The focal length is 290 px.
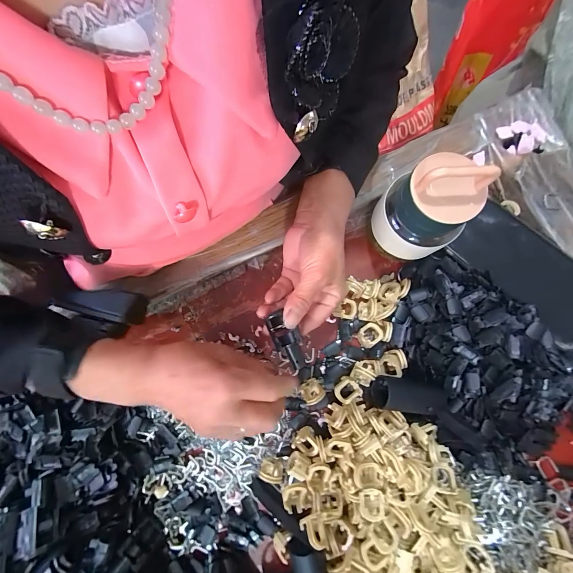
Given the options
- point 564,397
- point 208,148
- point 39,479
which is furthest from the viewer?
point 564,397

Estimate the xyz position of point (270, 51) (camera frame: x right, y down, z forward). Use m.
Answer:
(-0.008, -0.116, 0.141)

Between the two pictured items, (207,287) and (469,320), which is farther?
(207,287)

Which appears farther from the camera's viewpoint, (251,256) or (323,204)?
(251,256)

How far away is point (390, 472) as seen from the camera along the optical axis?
264 millimetres

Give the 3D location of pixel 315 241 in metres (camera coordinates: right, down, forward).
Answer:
(0.025, -0.040, 0.253)

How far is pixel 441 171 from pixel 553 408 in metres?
0.269

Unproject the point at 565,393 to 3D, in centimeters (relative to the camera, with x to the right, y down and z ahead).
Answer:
(27.8, 10.6, 28.6)

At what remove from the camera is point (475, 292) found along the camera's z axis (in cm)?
29.0

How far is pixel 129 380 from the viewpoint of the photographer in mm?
218

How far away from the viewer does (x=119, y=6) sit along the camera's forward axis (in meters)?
0.125

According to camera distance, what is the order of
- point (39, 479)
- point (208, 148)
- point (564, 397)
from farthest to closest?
1. point (564, 397)
2. point (39, 479)
3. point (208, 148)

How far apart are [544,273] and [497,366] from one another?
0.112 meters

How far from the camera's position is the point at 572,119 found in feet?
1.186

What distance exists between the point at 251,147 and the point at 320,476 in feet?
0.978

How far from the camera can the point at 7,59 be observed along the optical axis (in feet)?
0.373

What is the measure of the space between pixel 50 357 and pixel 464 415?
0.359 meters

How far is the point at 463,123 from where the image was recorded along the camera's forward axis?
1.107 feet

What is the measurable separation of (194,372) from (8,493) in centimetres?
21.8

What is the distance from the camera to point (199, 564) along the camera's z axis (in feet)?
0.915

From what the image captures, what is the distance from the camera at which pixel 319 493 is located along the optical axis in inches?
10.75

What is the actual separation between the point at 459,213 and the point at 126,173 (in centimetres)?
23.2

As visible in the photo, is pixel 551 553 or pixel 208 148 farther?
pixel 551 553
